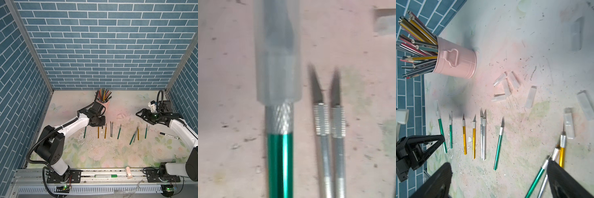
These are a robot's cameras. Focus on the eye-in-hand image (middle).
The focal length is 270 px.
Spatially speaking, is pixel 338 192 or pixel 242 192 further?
pixel 338 192

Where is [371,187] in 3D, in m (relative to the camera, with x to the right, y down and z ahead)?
(0.056, 0.064, 0.209)

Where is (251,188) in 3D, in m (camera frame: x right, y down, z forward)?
(-0.030, 0.055, 0.173)

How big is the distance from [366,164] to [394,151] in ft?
0.089

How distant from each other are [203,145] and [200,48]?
54 mm

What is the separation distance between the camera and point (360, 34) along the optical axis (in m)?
0.200

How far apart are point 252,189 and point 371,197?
3.73 inches

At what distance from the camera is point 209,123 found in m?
0.162

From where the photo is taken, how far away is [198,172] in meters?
0.161

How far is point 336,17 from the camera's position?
19.2 centimetres

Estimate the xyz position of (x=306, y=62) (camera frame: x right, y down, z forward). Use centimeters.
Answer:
(0.6, -2.2, 18.5)

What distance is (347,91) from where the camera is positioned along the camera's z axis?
0.198 m

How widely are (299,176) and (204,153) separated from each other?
6.6 centimetres

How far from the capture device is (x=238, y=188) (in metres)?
0.170

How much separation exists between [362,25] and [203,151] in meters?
0.135

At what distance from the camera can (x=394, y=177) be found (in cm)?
21.7

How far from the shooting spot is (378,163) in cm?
21.1

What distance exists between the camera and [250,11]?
0.556 ft

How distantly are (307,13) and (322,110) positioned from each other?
6.1 cm

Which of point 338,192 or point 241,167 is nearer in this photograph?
point 241,167

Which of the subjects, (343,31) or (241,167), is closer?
(241,167)
